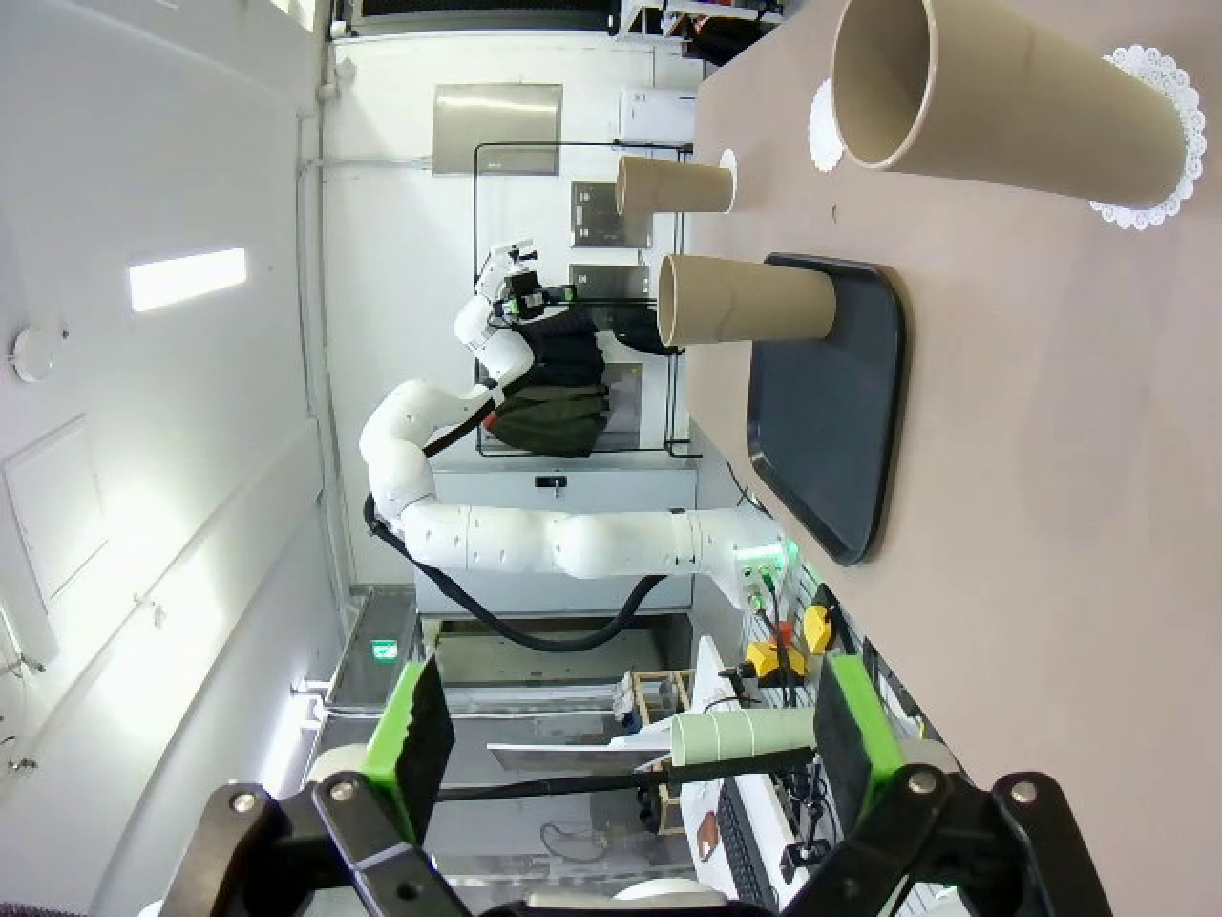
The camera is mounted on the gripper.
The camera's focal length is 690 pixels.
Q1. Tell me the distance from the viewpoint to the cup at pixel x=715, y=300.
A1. Roughly 58.7 cm from the viewpoint.

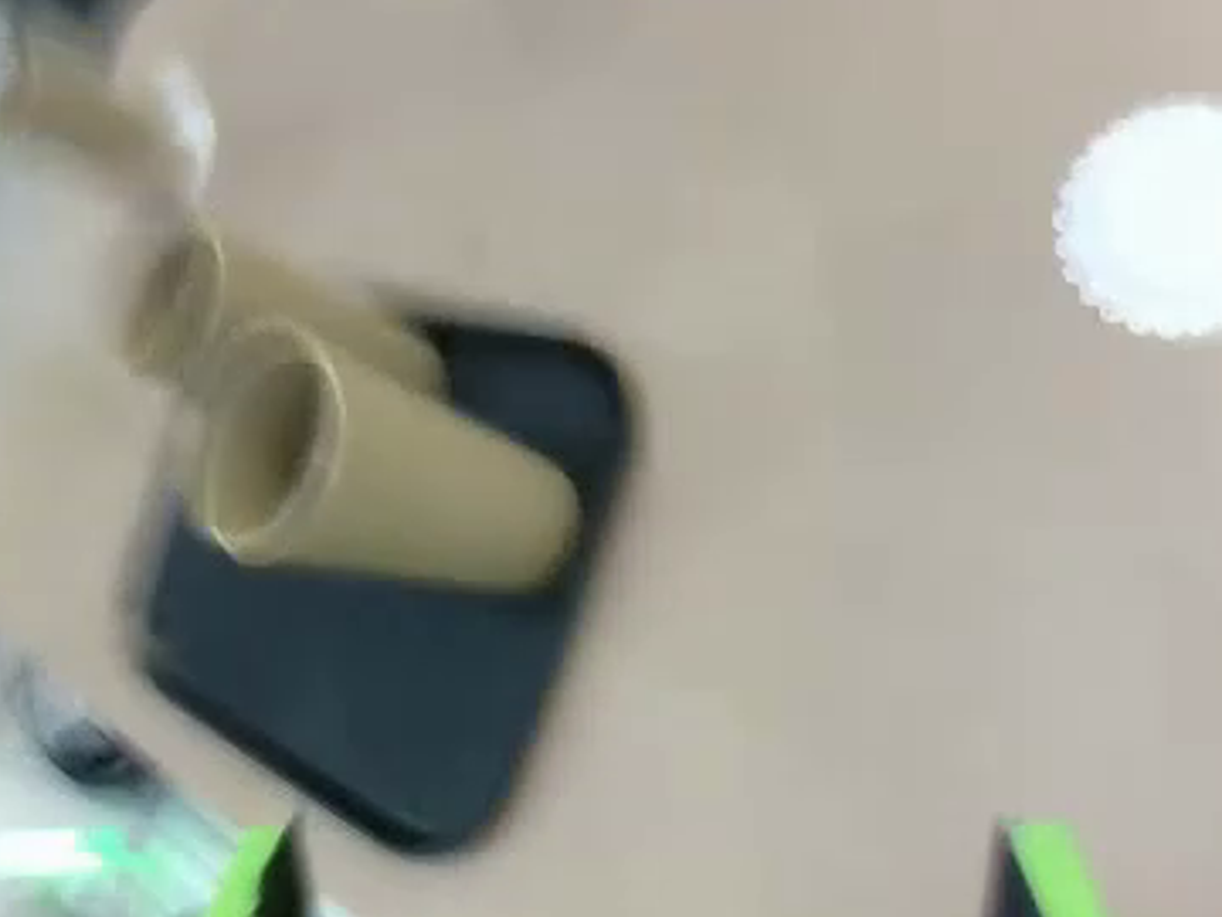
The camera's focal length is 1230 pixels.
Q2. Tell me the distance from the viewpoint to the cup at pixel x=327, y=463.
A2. Roughly 43.3 cm from the viewpoint.

